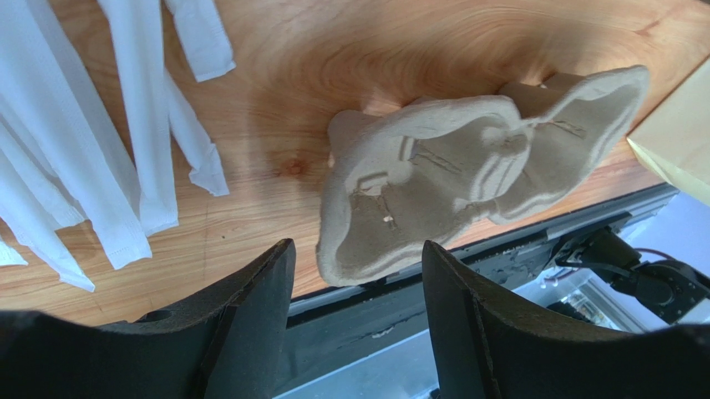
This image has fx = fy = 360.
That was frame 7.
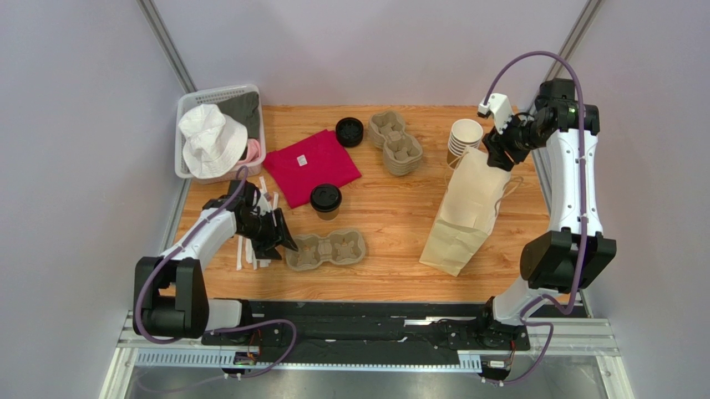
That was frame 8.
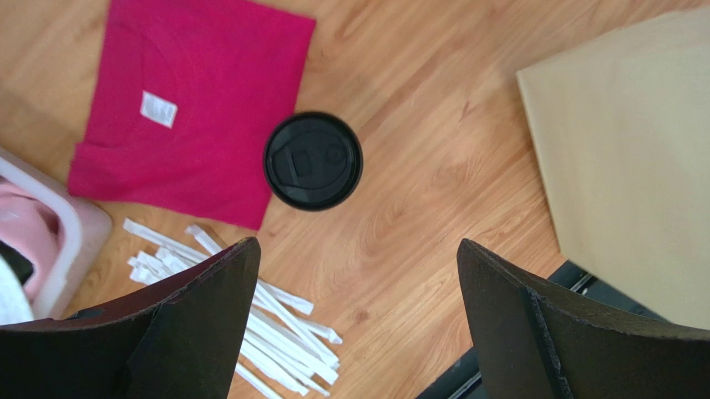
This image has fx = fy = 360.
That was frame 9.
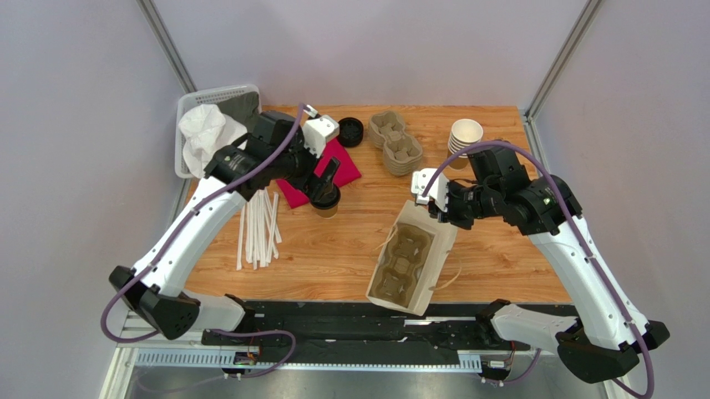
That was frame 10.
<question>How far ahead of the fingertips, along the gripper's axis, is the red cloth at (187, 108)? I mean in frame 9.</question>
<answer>Around 9.7 inches</answer>
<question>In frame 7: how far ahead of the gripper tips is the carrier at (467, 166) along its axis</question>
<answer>Around 2.0 inches</answer>
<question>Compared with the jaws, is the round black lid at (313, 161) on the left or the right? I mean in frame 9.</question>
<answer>Left</answer>
